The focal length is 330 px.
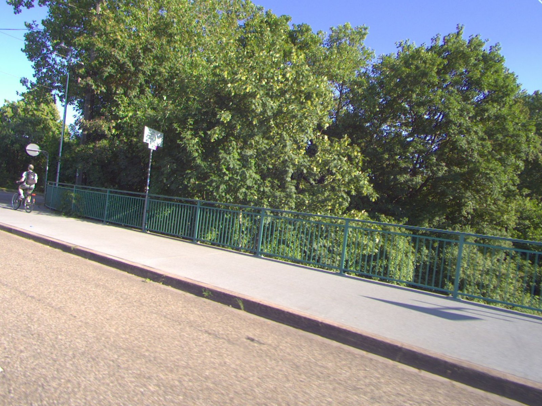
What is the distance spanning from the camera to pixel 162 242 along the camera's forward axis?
32.6ft

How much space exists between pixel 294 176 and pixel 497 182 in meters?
14.2

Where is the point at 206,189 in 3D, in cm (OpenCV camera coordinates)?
(-207, -42, 1072)

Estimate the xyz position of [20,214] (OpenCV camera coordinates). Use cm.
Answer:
(-969, 43, 1277)

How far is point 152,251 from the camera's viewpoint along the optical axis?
8.07 m

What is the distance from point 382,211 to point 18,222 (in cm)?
2021

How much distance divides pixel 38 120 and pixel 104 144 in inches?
1126

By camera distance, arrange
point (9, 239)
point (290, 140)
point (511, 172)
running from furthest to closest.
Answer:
point (511, 172)
point (290, 140)
point (9, 239)

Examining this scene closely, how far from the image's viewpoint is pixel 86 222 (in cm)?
1285

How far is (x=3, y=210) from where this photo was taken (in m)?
13.4

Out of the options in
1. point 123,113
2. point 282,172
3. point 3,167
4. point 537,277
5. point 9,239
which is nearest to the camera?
point 9,239

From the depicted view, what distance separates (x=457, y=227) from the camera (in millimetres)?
21269

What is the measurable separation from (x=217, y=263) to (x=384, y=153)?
17.3 meters

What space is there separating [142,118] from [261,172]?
6901 millimetres

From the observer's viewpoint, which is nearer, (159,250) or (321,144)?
(159,250)

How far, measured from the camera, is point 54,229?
991 centimetres

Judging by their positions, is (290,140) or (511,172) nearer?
(290,140)

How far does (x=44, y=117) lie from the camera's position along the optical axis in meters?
37.3

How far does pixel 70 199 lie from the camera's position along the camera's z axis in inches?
579

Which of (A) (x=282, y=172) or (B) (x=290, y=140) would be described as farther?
(B) (x=290, y=140)

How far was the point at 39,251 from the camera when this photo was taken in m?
7.21

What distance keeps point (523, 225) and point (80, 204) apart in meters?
29.4

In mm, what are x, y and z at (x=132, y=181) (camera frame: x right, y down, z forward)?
(-6423, -954, 15418)
